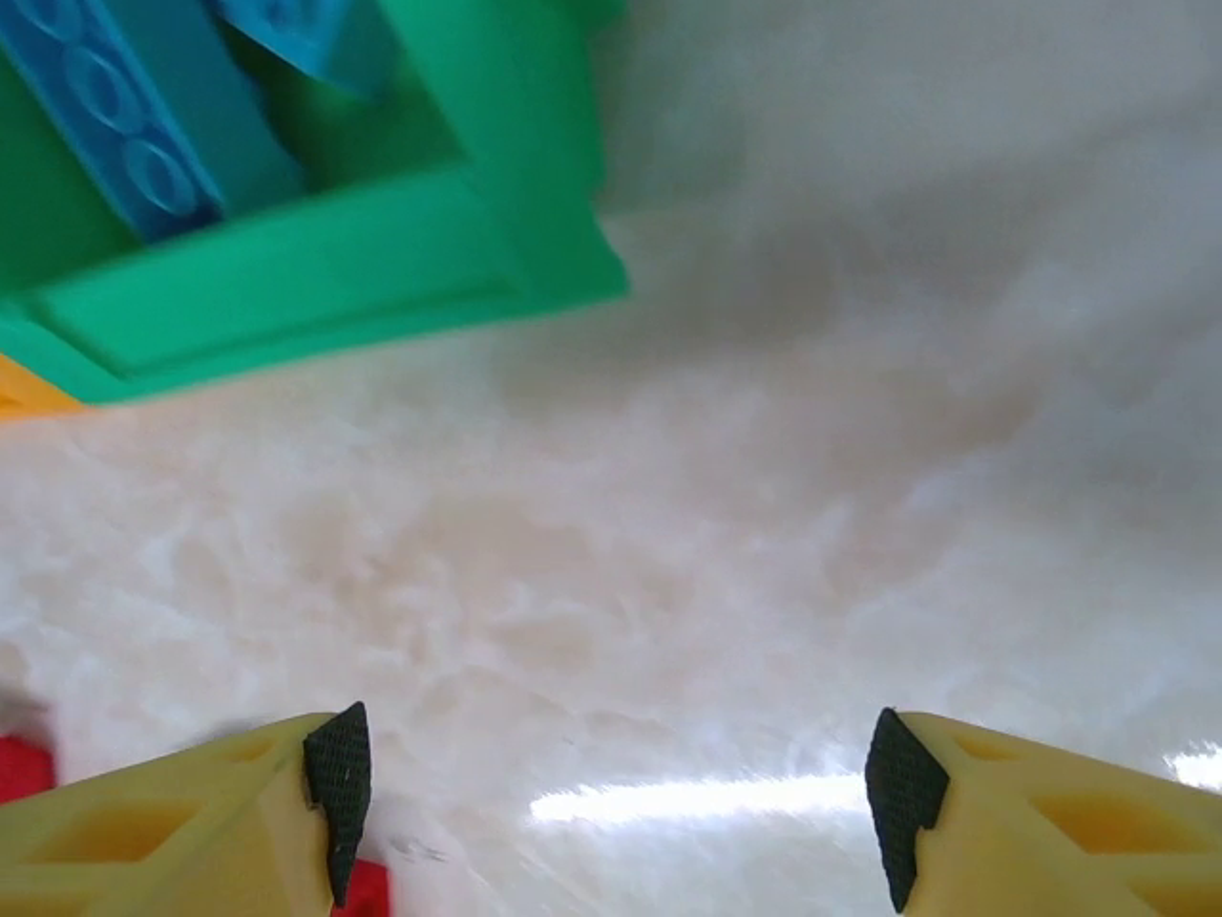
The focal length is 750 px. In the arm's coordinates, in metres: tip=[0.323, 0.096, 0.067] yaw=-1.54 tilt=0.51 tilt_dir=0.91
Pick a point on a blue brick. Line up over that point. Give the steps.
Blue brick: pixel (138, 81)
Spot straight below the gripper: (731, 611)
Error right in the image ≈ -0.098 m
Error up in the image ≈ 0.098 m
Image right, in the arm's axes = (cos(yaw), sin(yaw)) = (cos(-1.54), sin(-1.54)) = (0.031, -1.000)
Image up, in the arm's axes = (-sin(yaw), cos(yaw)) = (1.000, 0.031)
Move = error right × image right + error up × image up = -0.098 × (0.031, -1.000) + 0.098 × (1.000, 0.031) = (0.095, 0.101) m
New position = tip + move = (0.323, 0.096) + (0.095, 0.101) = (0.418, 0.197) m
Length of the move = √(0.095² + 0.101²) = 0.139 m
Lined up already (within 0.02 m)? 0.139 ≥ 0.02, so no
